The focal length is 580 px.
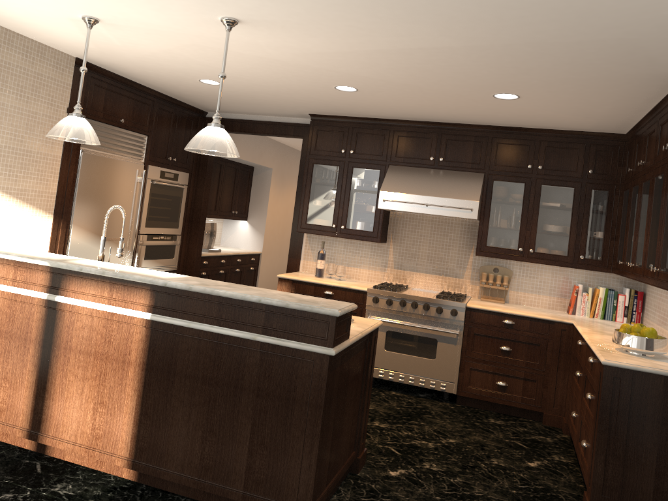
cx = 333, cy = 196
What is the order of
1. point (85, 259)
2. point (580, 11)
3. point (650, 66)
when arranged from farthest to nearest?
point (85, 259) > point (650, 66) > point (580, 11)

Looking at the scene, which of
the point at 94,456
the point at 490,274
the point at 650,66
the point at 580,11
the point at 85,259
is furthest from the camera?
the point at 490,274

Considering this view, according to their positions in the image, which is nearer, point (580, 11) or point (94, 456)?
point (580, 11)

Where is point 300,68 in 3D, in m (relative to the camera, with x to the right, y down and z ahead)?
(-0.25, -0.94, 4.24)

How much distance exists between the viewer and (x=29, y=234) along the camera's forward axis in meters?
4.51

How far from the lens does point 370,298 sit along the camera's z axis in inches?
212

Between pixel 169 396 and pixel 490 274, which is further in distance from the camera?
pixel 490 274

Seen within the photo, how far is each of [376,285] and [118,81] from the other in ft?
10.1

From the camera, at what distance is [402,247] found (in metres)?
5.99

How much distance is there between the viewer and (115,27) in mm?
3778

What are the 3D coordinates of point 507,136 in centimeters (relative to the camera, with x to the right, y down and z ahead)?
(165, -57, 547)

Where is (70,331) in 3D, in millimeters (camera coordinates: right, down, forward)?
(-1460, 750, 3186)

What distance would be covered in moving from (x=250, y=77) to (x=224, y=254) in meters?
3.32

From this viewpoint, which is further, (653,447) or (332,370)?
(653,447)

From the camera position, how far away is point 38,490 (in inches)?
113

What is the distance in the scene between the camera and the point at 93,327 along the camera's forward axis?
10.3 ft

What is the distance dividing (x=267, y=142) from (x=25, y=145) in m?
4.24

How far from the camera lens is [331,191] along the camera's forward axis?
19.6 feet

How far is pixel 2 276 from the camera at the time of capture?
3353mm

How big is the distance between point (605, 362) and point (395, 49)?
2.20 meters

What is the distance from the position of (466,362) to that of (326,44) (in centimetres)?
314

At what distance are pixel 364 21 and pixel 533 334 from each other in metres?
3.26

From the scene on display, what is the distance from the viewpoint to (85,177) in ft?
16.4
